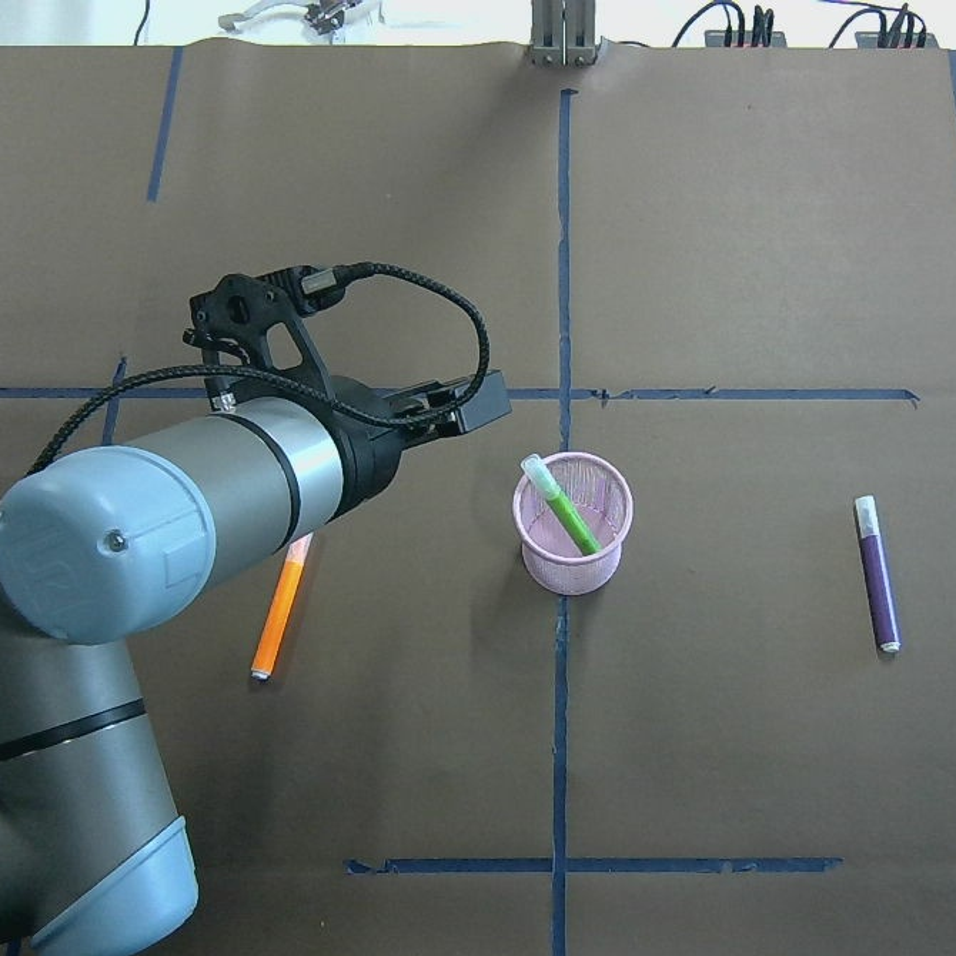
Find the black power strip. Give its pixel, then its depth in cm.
(734, 33), 113.5 cm
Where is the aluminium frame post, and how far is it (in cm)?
(562, 32), 99.2 cm
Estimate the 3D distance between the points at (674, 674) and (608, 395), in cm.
25.6
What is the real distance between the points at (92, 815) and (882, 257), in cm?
80.1
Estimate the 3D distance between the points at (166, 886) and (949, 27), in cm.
122.8
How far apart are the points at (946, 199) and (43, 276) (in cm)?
86.7
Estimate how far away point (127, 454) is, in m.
0.411
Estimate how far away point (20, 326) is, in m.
0.920
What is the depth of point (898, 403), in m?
0.896
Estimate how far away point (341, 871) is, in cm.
75.7
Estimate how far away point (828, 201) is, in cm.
97.5
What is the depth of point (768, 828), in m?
0.767
